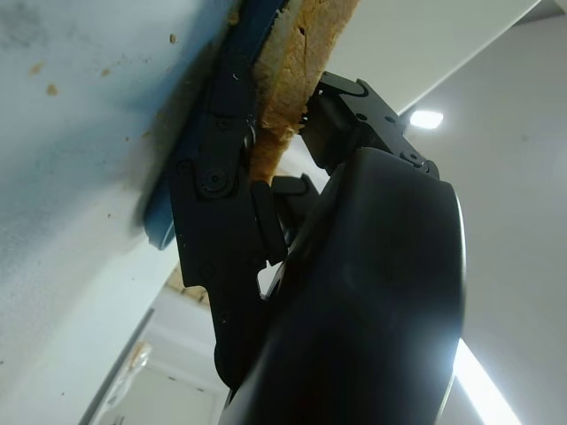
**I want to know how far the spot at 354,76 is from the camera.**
Its depth is about 0.299 m.

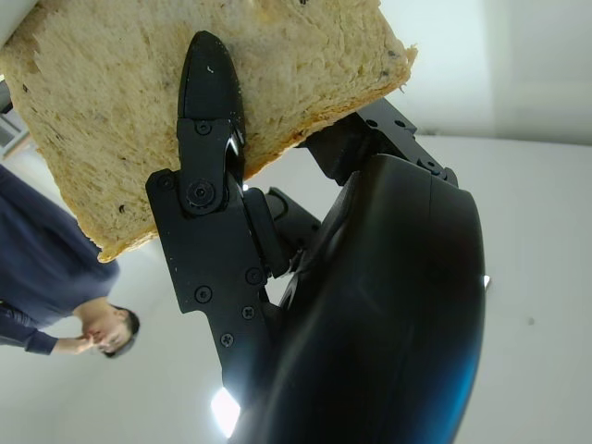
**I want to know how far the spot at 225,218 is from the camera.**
Its depth is about 0.078 m.

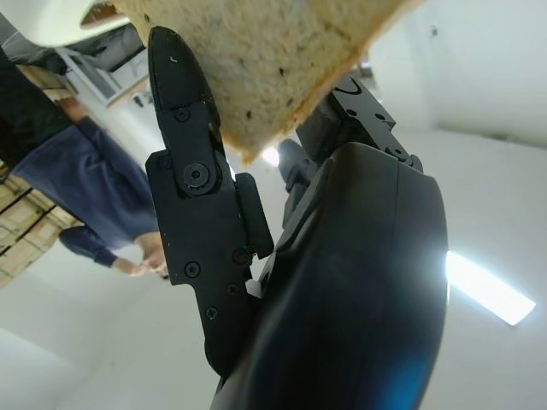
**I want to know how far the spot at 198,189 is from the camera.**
Its depth is about 0.076 m.

